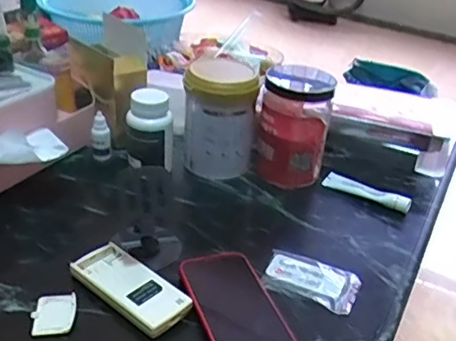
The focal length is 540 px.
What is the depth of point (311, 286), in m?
0.602
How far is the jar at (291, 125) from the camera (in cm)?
76.2
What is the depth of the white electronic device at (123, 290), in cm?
56.1
